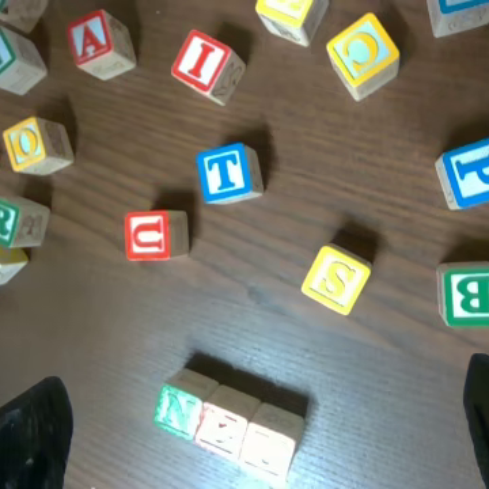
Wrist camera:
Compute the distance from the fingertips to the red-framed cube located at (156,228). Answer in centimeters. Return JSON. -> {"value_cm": 19.3}
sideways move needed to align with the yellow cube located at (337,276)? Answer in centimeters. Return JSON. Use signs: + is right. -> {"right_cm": 4.5}
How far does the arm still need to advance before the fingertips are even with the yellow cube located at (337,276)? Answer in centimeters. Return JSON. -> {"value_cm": 14.3}
